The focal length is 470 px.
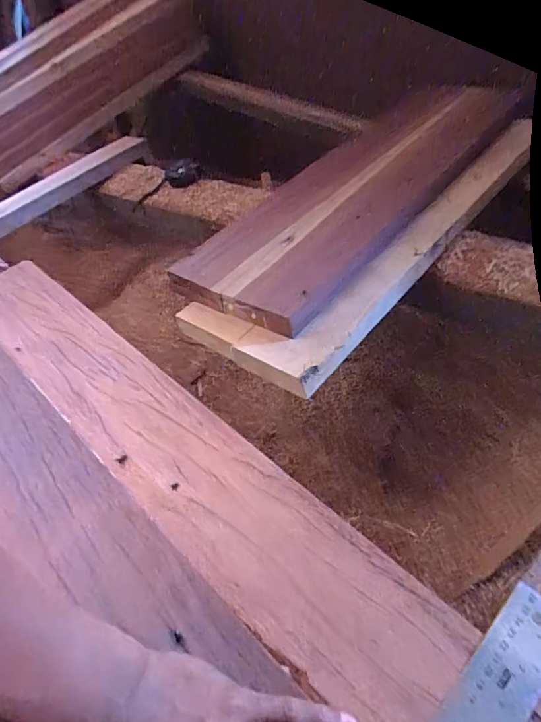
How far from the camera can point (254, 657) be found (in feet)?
1.079

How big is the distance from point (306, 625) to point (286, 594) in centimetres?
2.5

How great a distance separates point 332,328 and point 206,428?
0.202m

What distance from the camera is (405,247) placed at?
65.6 centimetres

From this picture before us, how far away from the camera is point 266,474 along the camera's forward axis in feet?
1.389

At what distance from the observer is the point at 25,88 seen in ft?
4.334

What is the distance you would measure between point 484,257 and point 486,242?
0.135 feet

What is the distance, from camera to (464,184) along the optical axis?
749 millimetres

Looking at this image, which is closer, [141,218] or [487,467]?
[487,467]

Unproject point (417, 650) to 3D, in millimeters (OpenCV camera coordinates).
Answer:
(99, 195, 319)

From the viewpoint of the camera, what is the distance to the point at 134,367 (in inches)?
21.26

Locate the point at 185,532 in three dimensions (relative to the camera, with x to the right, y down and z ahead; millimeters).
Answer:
(-71, 144, 398)

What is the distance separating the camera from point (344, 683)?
0.311 meters

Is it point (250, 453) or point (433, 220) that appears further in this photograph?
point (433, 220)

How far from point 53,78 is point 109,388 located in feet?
3.614

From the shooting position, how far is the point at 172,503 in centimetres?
41.8

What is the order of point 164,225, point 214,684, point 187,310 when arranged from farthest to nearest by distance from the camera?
point 164,225
point 187,310
point 214,684

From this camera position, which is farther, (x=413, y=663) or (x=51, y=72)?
(x=51, y=72)

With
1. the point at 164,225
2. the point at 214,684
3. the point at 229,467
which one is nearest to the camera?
the point at 214,684

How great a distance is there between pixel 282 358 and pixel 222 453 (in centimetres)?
15.4

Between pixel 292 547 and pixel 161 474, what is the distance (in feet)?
0.461

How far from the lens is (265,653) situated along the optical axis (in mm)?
330

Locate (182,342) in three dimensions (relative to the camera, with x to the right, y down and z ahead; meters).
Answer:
(-0.190, -0.039, 1.022)
